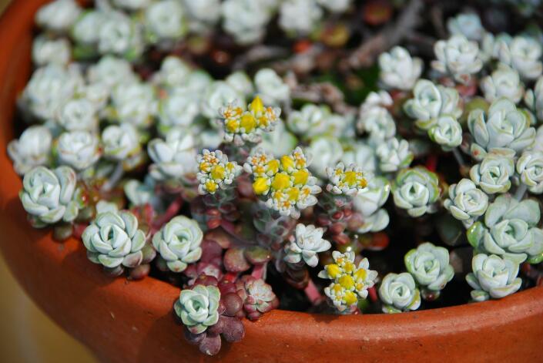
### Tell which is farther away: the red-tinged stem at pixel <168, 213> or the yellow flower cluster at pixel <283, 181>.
the red-tinged stem

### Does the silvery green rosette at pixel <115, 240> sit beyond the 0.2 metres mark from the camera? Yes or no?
yes

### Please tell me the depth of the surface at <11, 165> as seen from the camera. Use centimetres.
approximately 40.4 centimetres

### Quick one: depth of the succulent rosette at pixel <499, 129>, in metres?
approximately 0.364 metres

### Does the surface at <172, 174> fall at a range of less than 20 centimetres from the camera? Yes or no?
no

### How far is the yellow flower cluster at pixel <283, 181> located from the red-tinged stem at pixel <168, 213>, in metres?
approximately 0.072 metres

